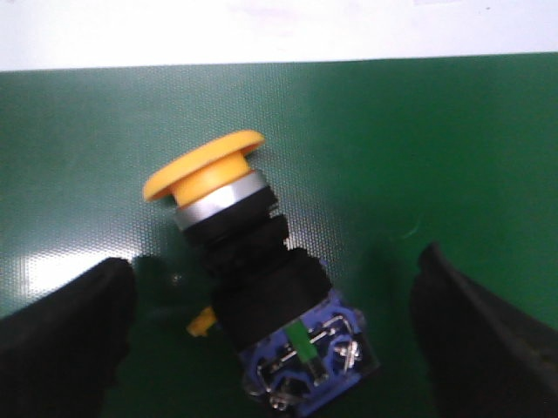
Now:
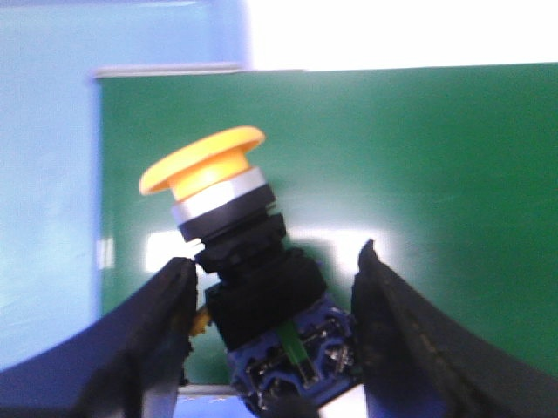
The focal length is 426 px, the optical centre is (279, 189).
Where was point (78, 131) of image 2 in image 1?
out of view
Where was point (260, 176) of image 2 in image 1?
moved
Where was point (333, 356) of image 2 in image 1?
moved
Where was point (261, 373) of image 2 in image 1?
moved
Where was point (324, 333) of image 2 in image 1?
moved
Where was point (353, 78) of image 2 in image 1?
[17, 85]
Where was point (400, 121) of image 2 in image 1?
[90, 146]
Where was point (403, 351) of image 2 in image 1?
on the gripper
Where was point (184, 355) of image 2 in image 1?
on the gripper
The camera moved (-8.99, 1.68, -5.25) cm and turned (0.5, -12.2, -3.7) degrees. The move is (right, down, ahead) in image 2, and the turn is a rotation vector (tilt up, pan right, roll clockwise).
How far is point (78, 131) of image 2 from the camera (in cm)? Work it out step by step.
In image 1: out of view, so can't triangulate
Depth ≈ 28.1 cm
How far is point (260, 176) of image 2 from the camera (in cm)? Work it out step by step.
In image 1: it moved, so can't triangulate
Depth ≈ 12.3 cm
